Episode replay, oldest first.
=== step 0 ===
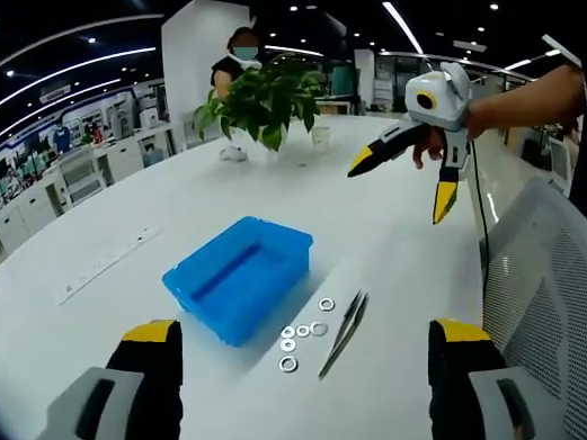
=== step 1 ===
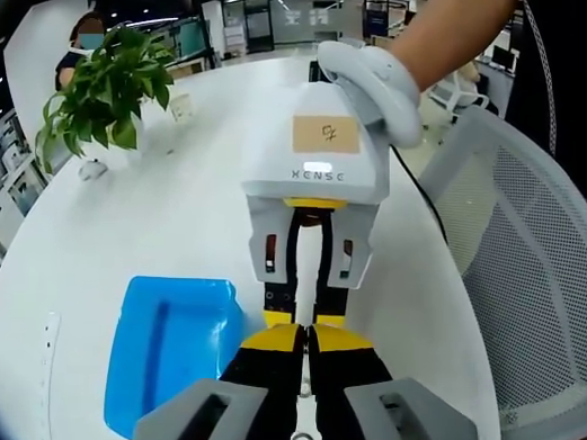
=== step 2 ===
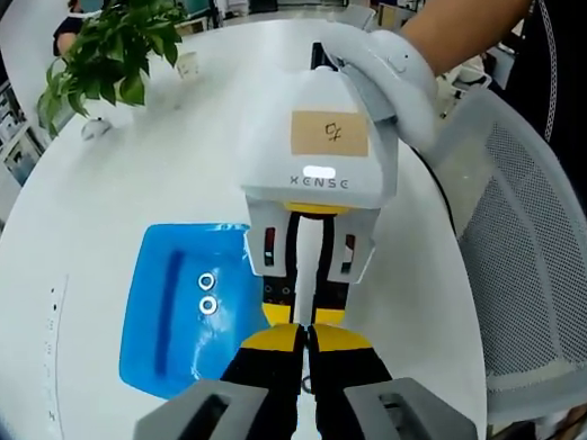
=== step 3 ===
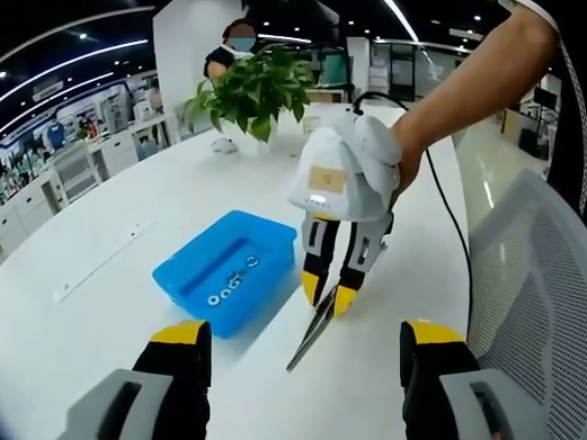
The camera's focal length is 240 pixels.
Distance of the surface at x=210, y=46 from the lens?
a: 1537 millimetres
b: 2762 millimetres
b
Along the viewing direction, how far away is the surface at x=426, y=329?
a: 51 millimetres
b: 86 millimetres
b
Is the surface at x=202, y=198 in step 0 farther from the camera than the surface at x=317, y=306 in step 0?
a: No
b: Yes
b
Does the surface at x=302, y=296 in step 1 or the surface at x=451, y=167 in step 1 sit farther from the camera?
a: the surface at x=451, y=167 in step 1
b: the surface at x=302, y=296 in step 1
a
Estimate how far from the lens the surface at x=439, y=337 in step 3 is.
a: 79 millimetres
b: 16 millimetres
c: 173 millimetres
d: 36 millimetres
a
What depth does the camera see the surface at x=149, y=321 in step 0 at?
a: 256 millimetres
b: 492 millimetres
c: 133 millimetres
a
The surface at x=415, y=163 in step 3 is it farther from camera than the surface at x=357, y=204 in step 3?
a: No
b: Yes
b
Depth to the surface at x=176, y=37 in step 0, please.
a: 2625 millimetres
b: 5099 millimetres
a
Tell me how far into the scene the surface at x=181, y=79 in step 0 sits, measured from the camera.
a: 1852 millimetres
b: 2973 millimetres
b
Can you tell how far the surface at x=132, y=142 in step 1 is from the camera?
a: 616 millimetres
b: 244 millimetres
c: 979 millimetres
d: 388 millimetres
d
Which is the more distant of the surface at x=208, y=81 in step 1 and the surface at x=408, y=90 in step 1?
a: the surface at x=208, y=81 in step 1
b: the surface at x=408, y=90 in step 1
a
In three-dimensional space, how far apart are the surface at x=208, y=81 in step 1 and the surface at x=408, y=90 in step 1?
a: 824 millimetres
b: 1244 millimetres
b
